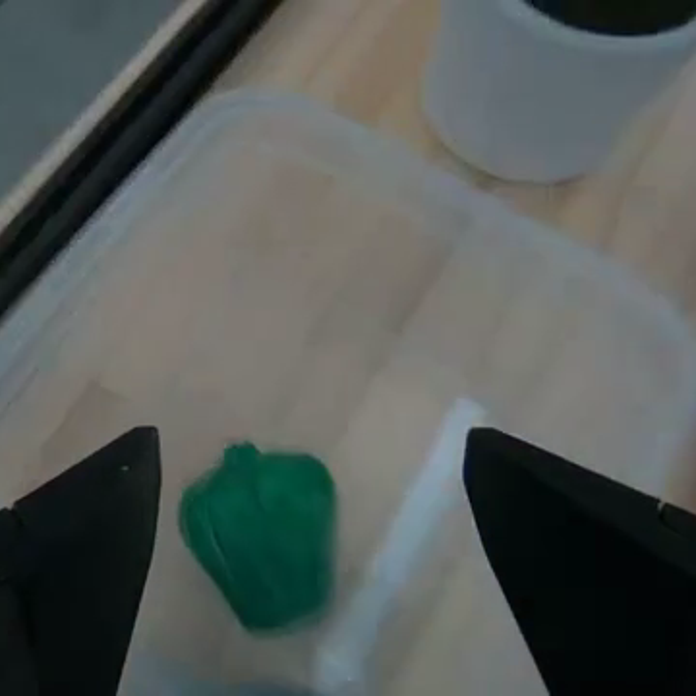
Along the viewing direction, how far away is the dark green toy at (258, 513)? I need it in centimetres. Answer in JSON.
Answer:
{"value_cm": 17.9}
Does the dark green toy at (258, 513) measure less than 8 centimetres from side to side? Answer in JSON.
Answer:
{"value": true}
